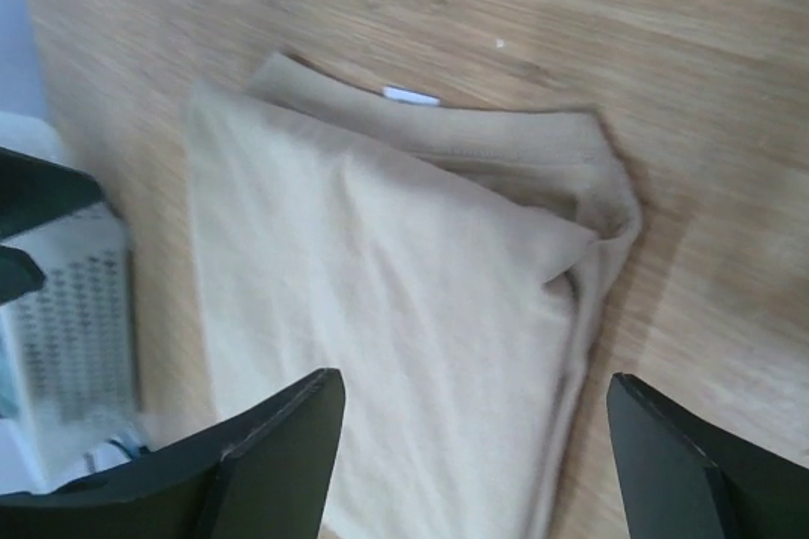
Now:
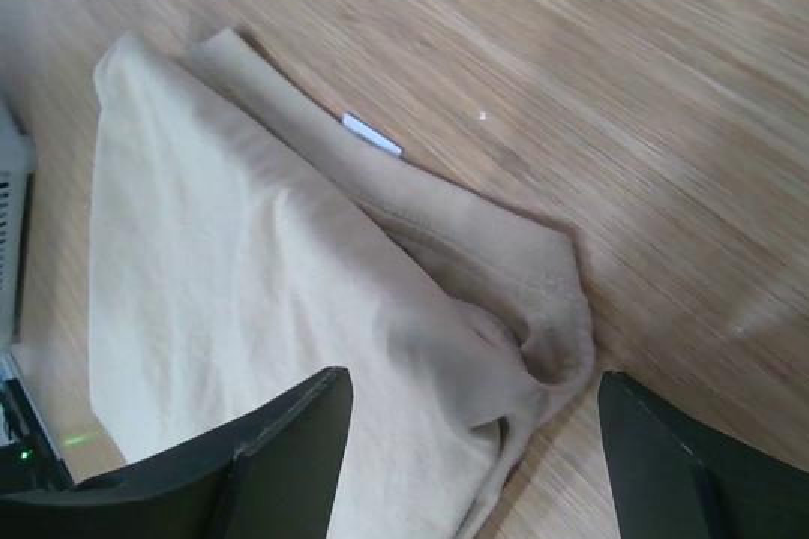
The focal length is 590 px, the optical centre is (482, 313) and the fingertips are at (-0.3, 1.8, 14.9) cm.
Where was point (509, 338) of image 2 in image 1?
[563, 218]
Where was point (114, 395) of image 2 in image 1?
[237, 398]
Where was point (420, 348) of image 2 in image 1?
[491, 245]
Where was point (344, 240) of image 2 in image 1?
[408, 177]
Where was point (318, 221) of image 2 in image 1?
[382, 169]
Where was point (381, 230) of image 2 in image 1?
[437, 167]
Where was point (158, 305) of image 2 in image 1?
[262, 305]
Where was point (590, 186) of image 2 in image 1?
[604, 69]
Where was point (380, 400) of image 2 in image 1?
[464, 307]
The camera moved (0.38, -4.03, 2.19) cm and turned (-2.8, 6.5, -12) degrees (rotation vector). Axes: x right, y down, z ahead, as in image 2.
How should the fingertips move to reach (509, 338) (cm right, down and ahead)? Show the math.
In image 1: (563, 218)
Lens distortion: small
Corrected for the turn = (563, 218) rotated by (2.8, -6.5, 12) degrees = (517, 202)
Parallax in y = 202 - 338 = -136 px
Pixels from centre = 202 - 313 = -111 px
Depth = (focal length * move down - pixels from centre * move ahead) / parallax = (590 * (-4.03) - (-111) * 2.19) / (-136) = (-2377.7 - (-243.09)) / (-136) = -2134.61 / (-136) = 15.7 cm
Right of the camera = (x - centre x) * depth / focal length = (509 - 482) * 15.7 / 590 = 0.7 cm
Down from the camera = (y - centre y) * depth / focal length = (338 - 313) * 15.7 / 590 = 0.7 cm
Offset = (right, down, depth) - fingertips = (0.7, 0.7, 15.7) - (-0.3, 1.8, 14.9) = (1.0, -1.1, 0.8) cm
Is that point where the fingertips would close? maybe
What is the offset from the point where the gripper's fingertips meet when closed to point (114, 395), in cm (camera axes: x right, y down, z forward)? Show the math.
In image 1: (237, 398)
Lens distortion: small
Corrected for the turn = (237, 398) rotated by (2.8, -6.5, 12) degrees = (146, 310)
Parallax in y = 310 - 395 = -85 px
Pixels from centre = 310 - 313 = -3 px
Depth = (focal length * move down - pixels from centre * move ahead) / parallax = (590 * (-4.03) - (-3) * 2.19) / (-85) = (-2377.7 - (-6.57)) / (-85) = -2371.13 / (-85) = 27.9 cm
Right of the camera: about -17.6 cm
Down from the camera: about 3.9 cm
Offset = (right, down, depth) - fingertips = (-17.6, 3.9, 27.9) - (-0.3, 1.8, 14.9) = (-17.3, 2.1, 13.0) cm
Is that point where the fingertips would close? no
